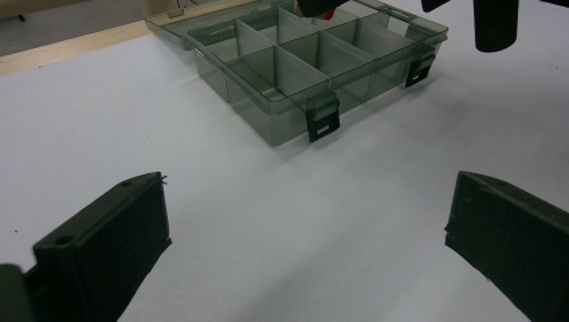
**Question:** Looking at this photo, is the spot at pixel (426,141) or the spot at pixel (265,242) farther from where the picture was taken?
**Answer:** the spot at pixel (426,141)

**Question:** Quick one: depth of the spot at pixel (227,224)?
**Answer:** 17.4 centimeters

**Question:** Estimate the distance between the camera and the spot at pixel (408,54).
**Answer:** 23.9 centimeters

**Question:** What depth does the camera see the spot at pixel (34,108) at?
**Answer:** 24.2 centimeters

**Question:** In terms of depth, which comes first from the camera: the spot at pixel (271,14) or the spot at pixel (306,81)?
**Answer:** the spot at pixel (306,81)

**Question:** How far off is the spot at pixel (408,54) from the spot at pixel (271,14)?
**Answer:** 13.5 centimeters

